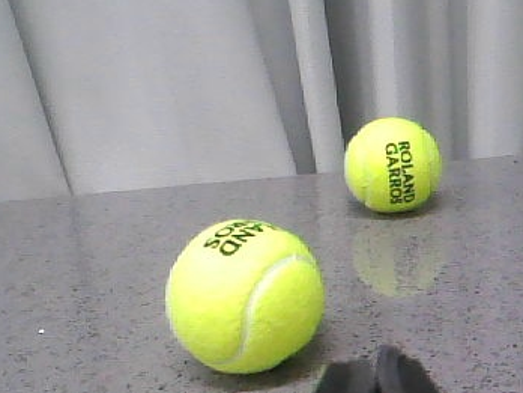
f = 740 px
> For my lab report, what is the width of the tennis ball near column 244, row 285? (Unit: centimetres)
Around 6.8cm across.
